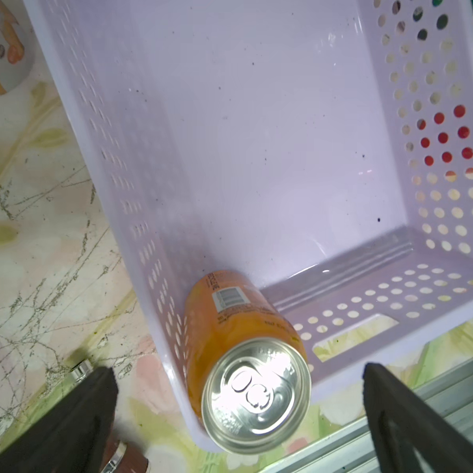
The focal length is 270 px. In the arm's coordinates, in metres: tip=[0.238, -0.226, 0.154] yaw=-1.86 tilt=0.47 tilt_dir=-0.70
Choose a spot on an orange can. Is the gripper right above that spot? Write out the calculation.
Orange can: pixel (247, 378)
Going straight down, the gripper lands at: (226, 344)
Offset right in the picture ≈ 0.009 m
Offset up in the picture ≈ -0.015 m
Picture right, in the arm's axes = (cos(yaw), sin(yaw)) = (cos(-1.86), sin(-1.86)) = (-0.285, -0.958)
Picture up, in the arm's axes = (-sin(yaw), cos(yaw)) = (0.958, -0.285)
Move = offset right × picture right + offset up × picture up = 0.009 × (-0.285, -0.958) + (-0.015) × (0.958, -0.285) = (-0.017, -0.004) m
Target = tip + move = (0.238, -0.226) + (-0.017, -0.004) = (0.221, -0.230) m
Distance to move = √((-0.017)² + (-0.004)²) = 0.017 m
Lined up (within 0.02 m)? 0.017 < 0.02, so yes
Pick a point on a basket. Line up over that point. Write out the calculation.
Basket: pixel (284, 132)
Going straight down, the gripper lands at: (226, 344)
Offset right in the picture ≈ 0.068 m
Offset up in the picture ≈ 0.128 m
Picture right, in the arm's axes = (cos(yaw), sin(yaw)) = (cos(-1.86), sin(-1.86)) = (-0.285, -0.958)
Picture up, in the arm's axes = (-sin(yaw), cos(yaw)) = (0.958, -0.285)
Move = offset right × picture right + offset up × picture up = 0.068 × (-0.285, -0.958) + 0.128 × (0.958, -0.285) = (0.103, -0.102) m
Target = tip + move = (0.238, -0.226) + (0.103, -0.102) = (0.341, -0.328) m
Distance to move = √(0.103² + (-0.102)²) = 0.145 m
Lined up already (within 0.02 m)? 0.145 ≥ 0.02, so no
